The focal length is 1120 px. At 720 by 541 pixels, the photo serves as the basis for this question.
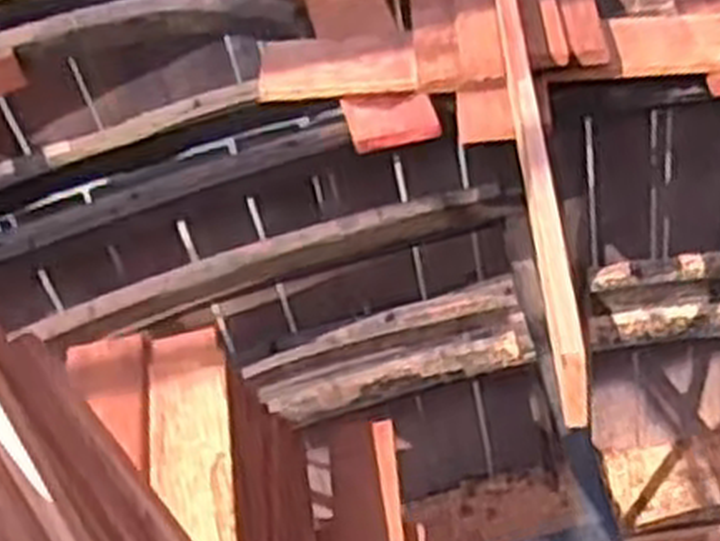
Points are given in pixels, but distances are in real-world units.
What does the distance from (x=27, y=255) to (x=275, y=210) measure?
0.919ft

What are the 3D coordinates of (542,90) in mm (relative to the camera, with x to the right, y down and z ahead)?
(136, -132, 838)

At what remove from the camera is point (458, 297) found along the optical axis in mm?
1474

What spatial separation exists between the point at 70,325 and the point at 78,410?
2.608 feet

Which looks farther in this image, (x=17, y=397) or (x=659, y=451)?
(x=659, y=451)

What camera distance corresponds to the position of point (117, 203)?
1.271m

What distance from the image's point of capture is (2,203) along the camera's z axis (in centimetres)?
130.2

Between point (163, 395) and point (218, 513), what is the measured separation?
139 millimetres

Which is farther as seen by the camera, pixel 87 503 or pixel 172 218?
pixel 172 218

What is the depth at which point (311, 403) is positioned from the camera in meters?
1.464

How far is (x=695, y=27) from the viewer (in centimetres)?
88.4

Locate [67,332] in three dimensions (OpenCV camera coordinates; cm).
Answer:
(-30.3, 6.7, 122.2)

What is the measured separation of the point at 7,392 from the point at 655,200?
1148mm

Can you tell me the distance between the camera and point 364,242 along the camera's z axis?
1.270 meters

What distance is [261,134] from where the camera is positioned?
131.1cm

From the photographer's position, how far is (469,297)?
1470 millimetres

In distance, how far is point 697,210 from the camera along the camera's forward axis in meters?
1.443

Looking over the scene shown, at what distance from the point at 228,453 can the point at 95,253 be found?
506mm

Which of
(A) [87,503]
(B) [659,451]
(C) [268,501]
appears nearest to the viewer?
(A) [87,503]

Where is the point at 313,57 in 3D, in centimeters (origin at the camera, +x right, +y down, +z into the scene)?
(-3.4, -16.5, 91.7)

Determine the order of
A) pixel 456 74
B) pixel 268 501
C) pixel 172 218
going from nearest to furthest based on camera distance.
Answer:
pixel 456 74 < pixel 268 501 < pixel 172 218

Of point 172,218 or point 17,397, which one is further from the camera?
point 172,218

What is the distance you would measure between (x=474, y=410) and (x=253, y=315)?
350 millimetres
